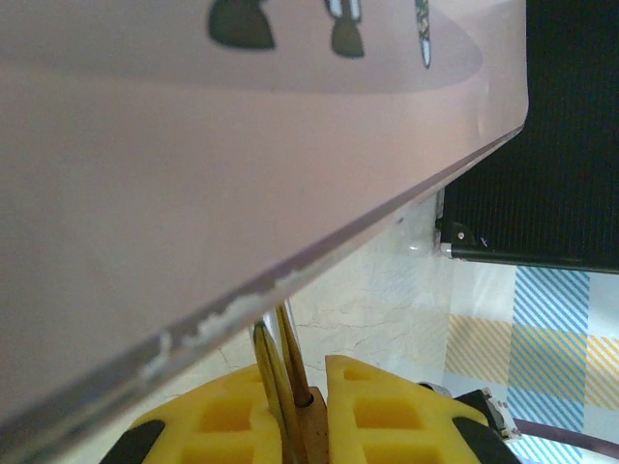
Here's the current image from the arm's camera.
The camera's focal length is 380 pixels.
Query: What distance separates the spot at (420, 316) from the camera in millimetres?
Result: About 407 millimetres
Query: Please tell me the depth of the spot at (557, 37) as seen from the camera. (in millimetres)
Result: About 381 millimetres
Query: Looking from the camera, how much further away is the spot at (545, 448) than the spot at (442, 204) in millimetres?
Result: About 69 millimetres
